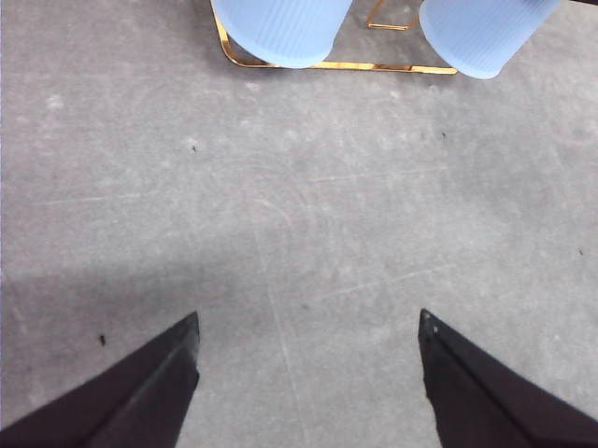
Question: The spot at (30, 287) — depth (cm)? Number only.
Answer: 21.0

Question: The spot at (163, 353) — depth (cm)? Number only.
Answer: 9.9

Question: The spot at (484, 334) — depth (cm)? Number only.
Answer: 31.3

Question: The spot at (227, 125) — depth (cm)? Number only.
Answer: 28.8

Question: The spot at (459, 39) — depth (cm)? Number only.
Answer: 33.0

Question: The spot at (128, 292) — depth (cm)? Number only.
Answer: 22.7

